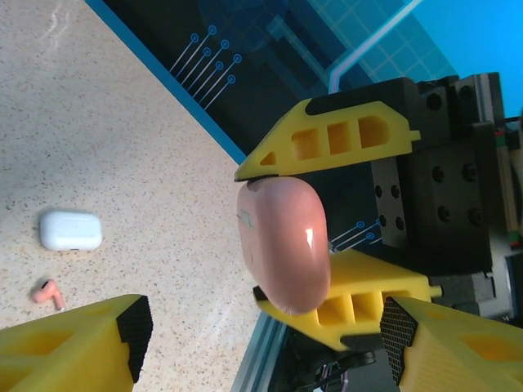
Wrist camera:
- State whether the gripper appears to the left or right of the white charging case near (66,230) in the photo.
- Right
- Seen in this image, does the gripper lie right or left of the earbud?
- Right
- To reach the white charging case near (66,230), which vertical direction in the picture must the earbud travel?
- Up
